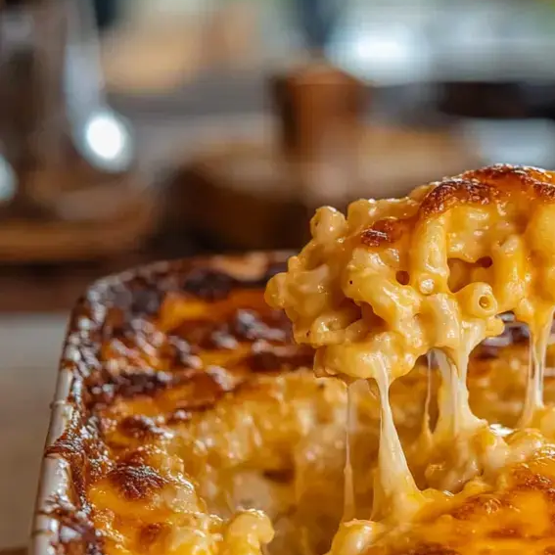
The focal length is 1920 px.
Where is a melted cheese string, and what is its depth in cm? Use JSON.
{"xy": [391, 461], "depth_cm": 50.4}
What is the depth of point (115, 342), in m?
0.585
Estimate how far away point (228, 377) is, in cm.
57.5
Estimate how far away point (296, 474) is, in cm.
56.2
